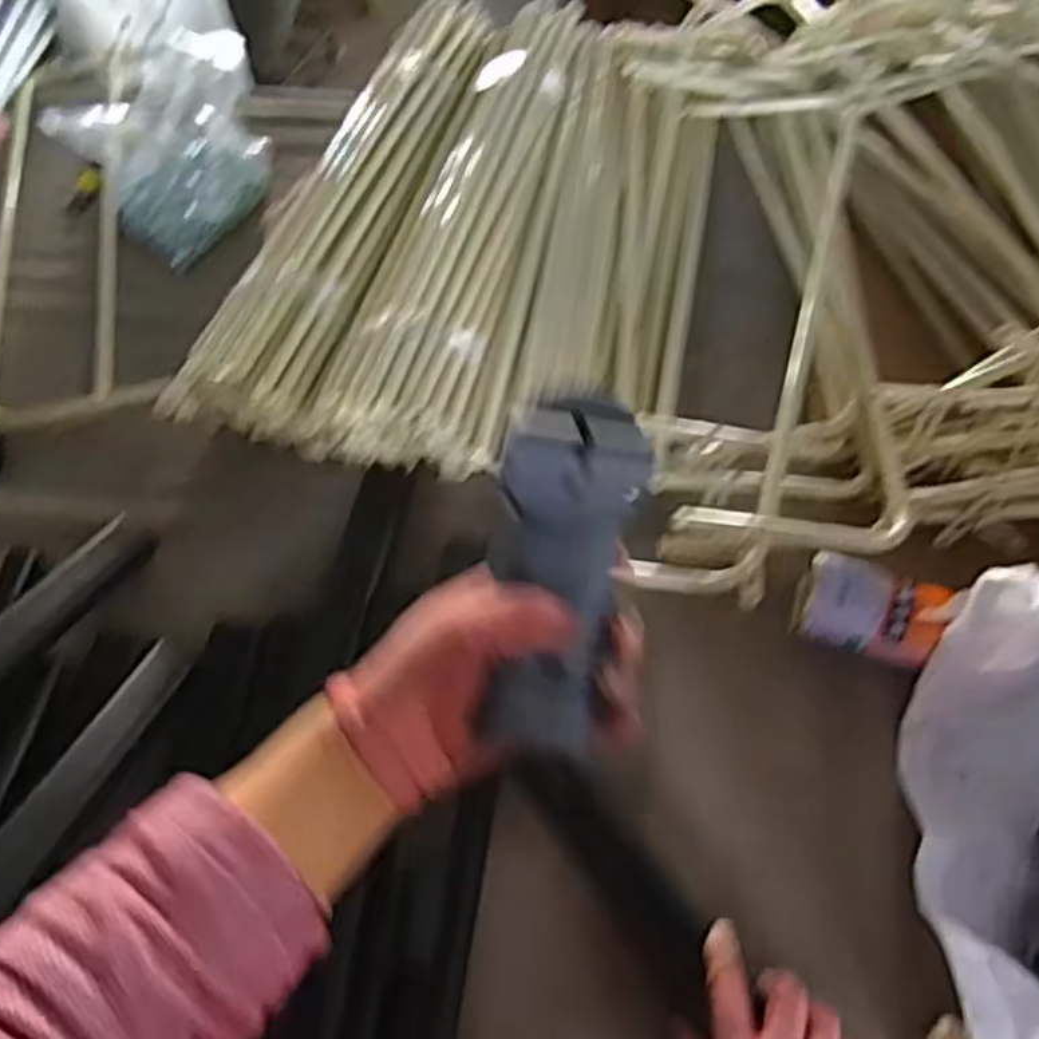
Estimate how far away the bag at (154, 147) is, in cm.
106.4
